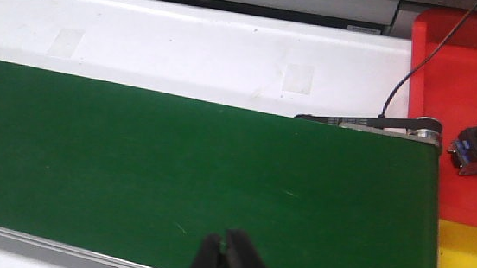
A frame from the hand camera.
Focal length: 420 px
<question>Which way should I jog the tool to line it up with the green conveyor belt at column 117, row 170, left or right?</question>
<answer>From what I can see, left.</answer>
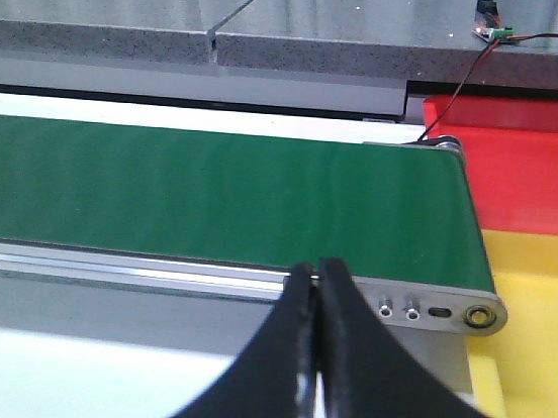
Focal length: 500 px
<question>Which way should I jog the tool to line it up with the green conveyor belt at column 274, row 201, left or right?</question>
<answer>From what I can see, left.</answer>
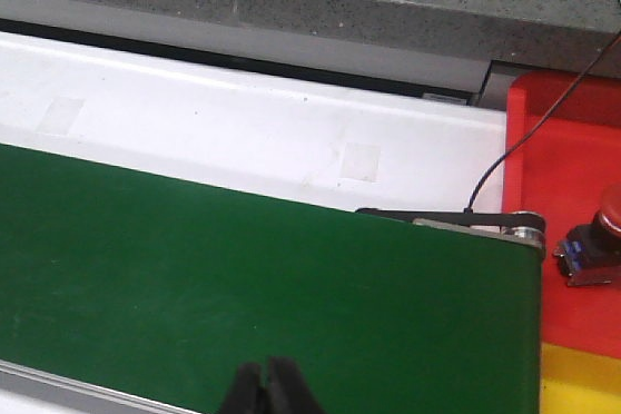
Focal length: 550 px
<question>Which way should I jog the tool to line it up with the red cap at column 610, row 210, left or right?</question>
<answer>From what I can see, right.</answer>
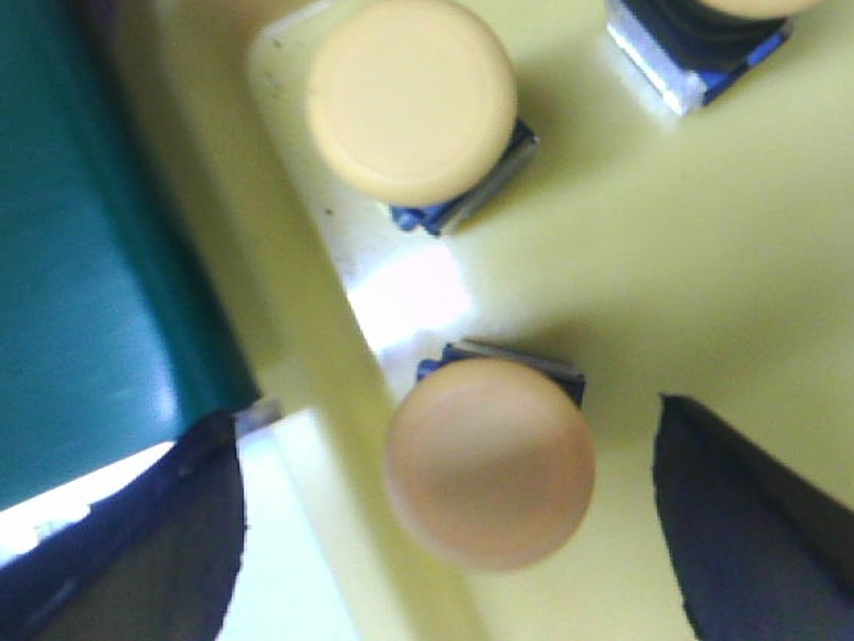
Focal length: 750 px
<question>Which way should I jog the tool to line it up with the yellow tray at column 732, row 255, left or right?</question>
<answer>From what I can see, right.</answer>
